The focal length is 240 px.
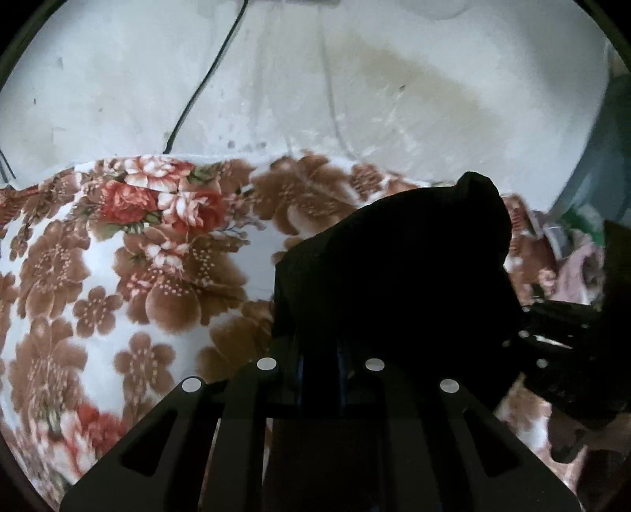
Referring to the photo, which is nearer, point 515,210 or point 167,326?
point 167,326

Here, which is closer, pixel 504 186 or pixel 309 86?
pixel 309 86

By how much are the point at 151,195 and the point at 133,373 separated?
11.59 inches

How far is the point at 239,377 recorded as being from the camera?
7.2cm

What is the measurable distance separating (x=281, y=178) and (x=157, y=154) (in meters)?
0.28

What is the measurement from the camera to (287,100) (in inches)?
14.74

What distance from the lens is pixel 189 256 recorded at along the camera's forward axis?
12.41 inches

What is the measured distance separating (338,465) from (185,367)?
0.22 metres

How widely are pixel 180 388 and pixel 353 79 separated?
49.3 centimetres

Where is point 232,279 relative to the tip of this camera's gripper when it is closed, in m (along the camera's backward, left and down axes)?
(-0.193, 0.122, -0.007)

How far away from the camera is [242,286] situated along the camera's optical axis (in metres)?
0.32

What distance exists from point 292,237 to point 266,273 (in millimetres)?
70

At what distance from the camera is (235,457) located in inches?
1.60

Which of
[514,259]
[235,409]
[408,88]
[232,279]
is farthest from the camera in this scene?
[514,259]

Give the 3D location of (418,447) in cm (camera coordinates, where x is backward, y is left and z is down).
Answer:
(-4.3, -2.5, 4.7)

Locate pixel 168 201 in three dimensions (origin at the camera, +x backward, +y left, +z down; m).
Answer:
(-0.346, 0.257, -0.098)

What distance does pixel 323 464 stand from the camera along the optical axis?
8.5 centimetres

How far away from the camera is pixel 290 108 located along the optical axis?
15.31 inches

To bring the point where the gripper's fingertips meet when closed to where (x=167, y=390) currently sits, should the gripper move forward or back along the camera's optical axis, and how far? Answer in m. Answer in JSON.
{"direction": "forward", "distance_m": 0.070}

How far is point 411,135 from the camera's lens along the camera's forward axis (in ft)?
1.50

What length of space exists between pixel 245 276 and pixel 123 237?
0.708ft

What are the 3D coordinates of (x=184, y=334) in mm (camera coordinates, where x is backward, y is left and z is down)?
(-252, 165, 91)

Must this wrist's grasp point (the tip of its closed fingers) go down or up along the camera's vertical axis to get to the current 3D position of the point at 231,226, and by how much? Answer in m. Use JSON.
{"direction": "up", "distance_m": 0.087}

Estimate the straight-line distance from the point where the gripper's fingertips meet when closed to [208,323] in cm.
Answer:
20.3

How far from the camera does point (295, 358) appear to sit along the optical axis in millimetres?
85

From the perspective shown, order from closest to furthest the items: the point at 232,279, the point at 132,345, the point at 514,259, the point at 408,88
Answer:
the point at 132,345, the point at 232,279, the point at 408,88, the point at 514,259

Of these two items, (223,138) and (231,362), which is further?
(223,138)
